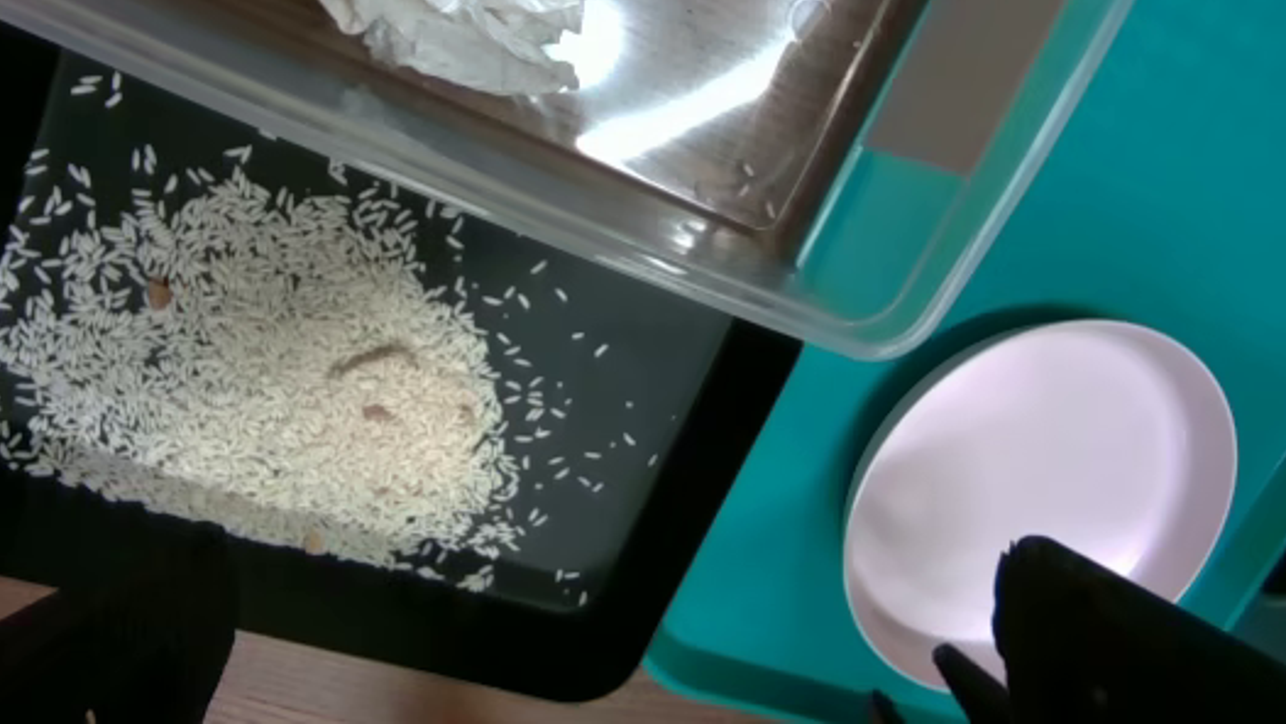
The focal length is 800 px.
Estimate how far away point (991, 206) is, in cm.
21.3
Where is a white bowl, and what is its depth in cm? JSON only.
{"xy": [1054, 439], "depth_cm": 35.5}
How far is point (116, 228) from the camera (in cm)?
26.5
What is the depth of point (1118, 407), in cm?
35.5
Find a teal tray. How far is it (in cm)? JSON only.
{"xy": [1208, 218], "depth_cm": 34.1}
